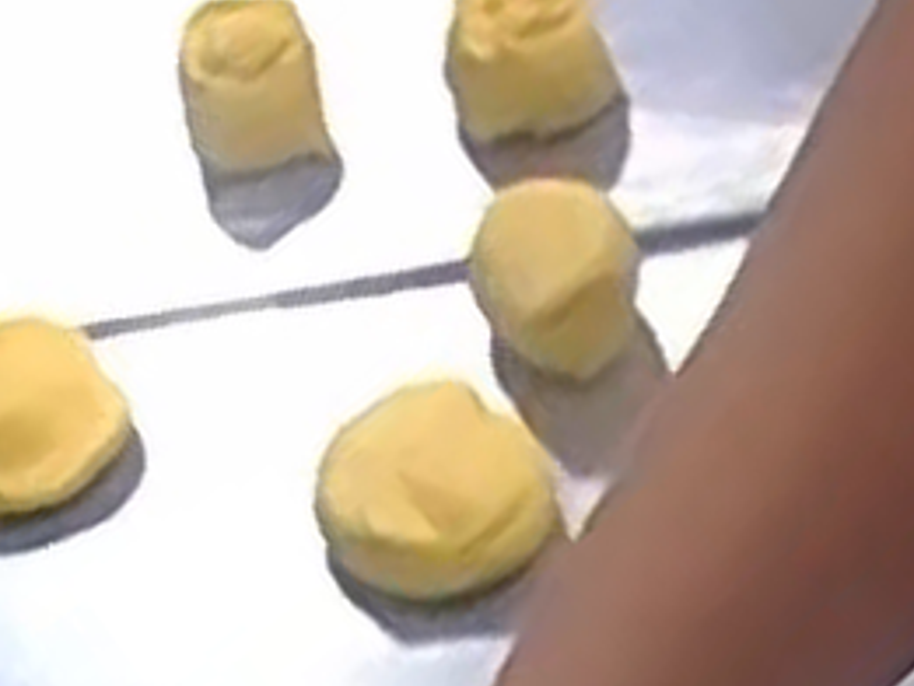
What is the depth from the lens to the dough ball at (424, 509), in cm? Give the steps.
Opposite edges: (313, 495), (560, 494)
Real size across the view ≈ 6.5 cm
Size in the image = √((560 - 313)² + (495 - 494)²) = 247 px
Focal length ≈ 2630 px
Depth = focal length · real size / size in the image = 2630 · 6.5 / 247 = 69.2 cm
